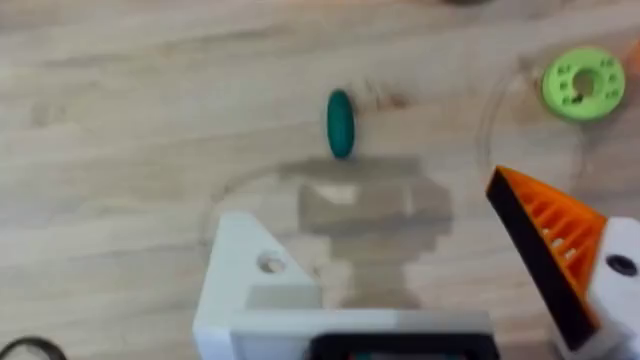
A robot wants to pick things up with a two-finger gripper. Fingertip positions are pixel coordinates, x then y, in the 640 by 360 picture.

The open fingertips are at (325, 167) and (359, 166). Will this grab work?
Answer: No

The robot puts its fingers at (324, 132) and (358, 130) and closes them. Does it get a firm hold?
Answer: Yes

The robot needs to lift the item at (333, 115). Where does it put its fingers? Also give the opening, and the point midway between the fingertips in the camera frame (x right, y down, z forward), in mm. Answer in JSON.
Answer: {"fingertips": [[320, 128], [360, 127]], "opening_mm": 52, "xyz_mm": [31, -73, 479]}

